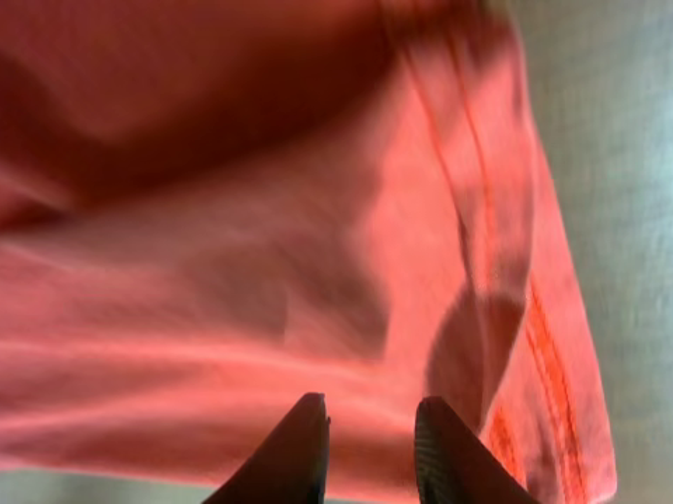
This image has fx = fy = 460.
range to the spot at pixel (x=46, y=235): 12.3 cm
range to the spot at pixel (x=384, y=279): 11.0 cm
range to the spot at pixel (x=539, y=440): 13.0 cm
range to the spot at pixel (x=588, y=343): 11.1 cm
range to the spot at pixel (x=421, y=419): 8.6 cm
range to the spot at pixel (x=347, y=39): 8.1 cm
